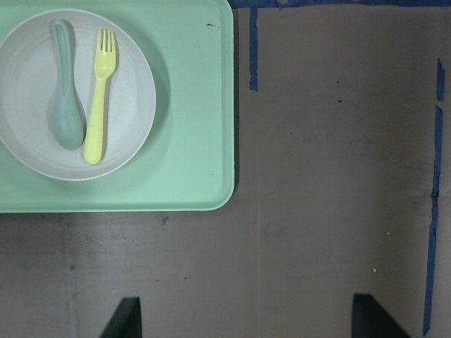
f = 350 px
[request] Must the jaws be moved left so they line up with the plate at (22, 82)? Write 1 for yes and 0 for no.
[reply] 1
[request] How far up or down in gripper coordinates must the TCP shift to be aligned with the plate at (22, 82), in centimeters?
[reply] up by 15.2
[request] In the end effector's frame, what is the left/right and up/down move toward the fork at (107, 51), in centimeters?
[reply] left by 14.8; up by 18.7
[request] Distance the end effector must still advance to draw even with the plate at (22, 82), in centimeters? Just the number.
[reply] 27.9
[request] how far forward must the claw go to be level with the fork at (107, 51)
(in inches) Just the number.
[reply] 10.8
